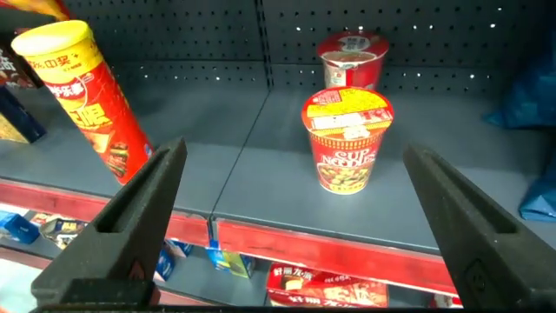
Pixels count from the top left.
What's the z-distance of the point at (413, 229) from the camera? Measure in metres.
0.317m.
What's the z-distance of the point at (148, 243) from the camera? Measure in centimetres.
8.6cm.
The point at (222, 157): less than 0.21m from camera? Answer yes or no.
No.
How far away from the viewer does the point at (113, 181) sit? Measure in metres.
0.435m.
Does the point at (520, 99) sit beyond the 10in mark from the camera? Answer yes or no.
Yes.
